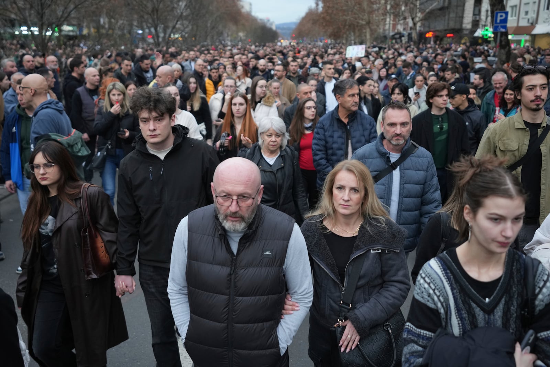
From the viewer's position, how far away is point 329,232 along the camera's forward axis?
10.6ft

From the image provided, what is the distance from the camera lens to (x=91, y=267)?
138 inches

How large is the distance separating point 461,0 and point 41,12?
63.2m

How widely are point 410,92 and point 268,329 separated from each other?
9090mm

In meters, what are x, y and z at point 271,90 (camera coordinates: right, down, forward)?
(-0.07, -1.65, 9.22)

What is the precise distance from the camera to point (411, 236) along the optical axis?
4.25 metres

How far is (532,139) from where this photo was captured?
4340 millimetres

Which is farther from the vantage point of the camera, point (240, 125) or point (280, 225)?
point (240, 125)

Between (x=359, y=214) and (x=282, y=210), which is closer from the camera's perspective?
(x=359, y=214)

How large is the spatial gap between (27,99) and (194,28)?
44936 mm

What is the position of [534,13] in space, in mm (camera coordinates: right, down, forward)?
(25365, -16596, 51031)

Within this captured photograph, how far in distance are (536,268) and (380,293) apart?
1081mm

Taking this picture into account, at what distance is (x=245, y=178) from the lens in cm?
266

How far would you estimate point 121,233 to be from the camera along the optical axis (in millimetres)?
3629

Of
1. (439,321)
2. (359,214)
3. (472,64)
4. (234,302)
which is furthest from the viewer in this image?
(472,64)

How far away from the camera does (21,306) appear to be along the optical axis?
3.48 meters

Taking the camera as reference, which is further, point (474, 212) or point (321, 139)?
point (321, 139)

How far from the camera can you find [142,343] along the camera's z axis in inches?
178

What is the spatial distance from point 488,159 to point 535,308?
27.4 inches

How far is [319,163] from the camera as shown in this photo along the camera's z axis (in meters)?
5.81

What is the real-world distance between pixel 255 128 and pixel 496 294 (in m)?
4.68

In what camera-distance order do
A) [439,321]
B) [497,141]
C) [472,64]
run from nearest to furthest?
[439,321] < [497,141] < [472,64]

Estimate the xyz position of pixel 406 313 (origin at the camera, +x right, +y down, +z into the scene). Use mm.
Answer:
(1254, 1242, 4969)
